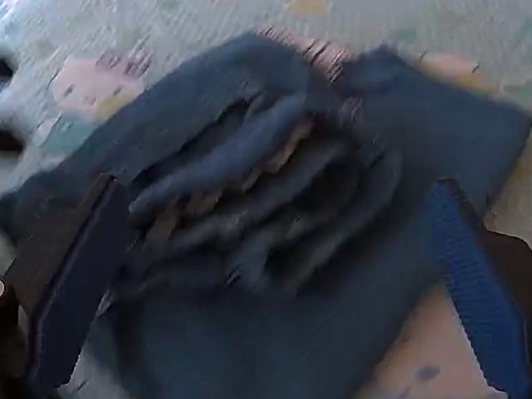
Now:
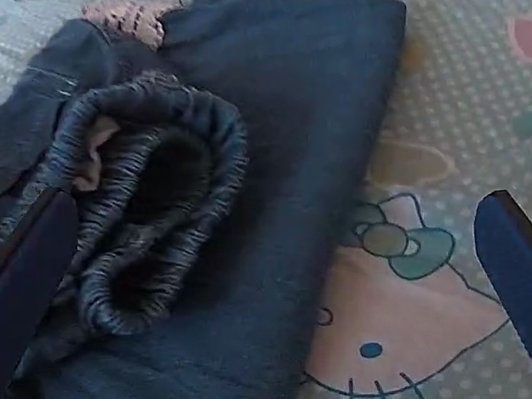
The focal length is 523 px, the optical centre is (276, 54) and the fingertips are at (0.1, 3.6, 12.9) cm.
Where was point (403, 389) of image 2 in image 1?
out of view
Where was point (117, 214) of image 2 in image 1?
[289, 198]
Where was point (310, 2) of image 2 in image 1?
[457, 94]
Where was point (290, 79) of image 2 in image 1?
[426, 152]
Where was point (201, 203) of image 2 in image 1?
[342, 215]
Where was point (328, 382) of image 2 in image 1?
[386, 388]
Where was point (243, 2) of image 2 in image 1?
[405, 74]
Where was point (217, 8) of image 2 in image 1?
[385, 72]
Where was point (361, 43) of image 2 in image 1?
[489, 142]
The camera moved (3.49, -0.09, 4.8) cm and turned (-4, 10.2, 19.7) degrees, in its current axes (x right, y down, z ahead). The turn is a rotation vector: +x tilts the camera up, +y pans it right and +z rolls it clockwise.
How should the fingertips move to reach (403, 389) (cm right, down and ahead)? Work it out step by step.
Match in image 1: out of view, so can't triangulate
Depth ≈ 13.2 cm
Right of the camera ≈ 3.8 cm
Down from the camera ≈ 10.2 cm
From the fingertips = (right, down, depth) - fingertips = (3.8, 10.2, 13.2) - (0.1, 3.6, 12.9) = (3.7, 6.6, 0.3) cm
Would closing now pinch that exact spot? no
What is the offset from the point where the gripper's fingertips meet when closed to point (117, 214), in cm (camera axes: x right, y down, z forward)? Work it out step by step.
Match in image 1: (289, 198)
Lens distortion: too large to triangulate
Depth ≈ 15.6 cm
Right of the camera ≈ -5.1 cm
Down from the camera ≈ 5.1 cm
From the fingertips = (right, down, depth) - fingertips = (-5.1, 5.1, 15.6) - (0.1, 3.6, 12.9) = (-5.2, 1.5, 2.7) cm
Would closing now pinch that exact spot? no
